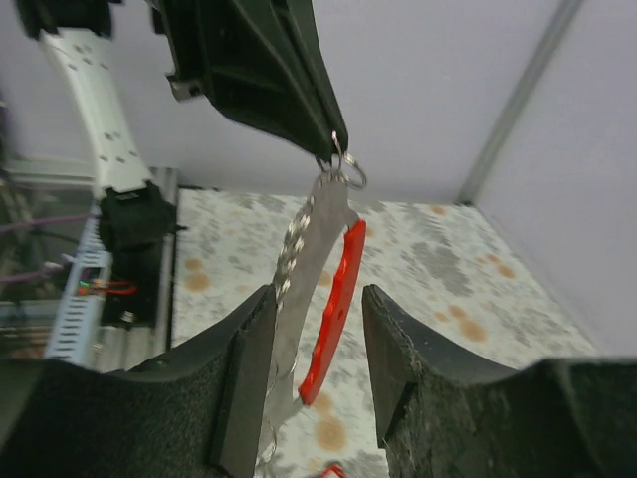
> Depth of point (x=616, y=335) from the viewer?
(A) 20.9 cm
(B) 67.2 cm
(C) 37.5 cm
B
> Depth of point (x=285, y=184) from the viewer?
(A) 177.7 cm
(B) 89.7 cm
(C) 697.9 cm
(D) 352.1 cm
B
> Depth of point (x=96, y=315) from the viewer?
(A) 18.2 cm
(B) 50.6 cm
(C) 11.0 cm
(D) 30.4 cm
B
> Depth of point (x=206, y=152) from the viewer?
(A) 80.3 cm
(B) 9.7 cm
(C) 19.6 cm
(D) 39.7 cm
A
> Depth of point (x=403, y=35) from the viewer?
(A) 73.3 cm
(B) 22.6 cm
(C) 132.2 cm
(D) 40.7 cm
A
